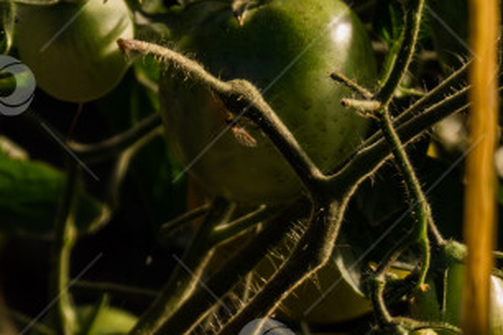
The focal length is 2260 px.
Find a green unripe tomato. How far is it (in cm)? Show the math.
Position in the image: (285, 81)
Edge pixels: (194, 178), (344, 2)
Span in the image = √((344 − 194)² + (178 − 2)²) = 231 px
Physical span ≈ 5.4 cm
Distance = focal length × physical span ÷ span in the image = 2260 × 5.4 ÷ 231 = 52.8 cm
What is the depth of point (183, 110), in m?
0.544
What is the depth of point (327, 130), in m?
0.522
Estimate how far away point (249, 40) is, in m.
0.526
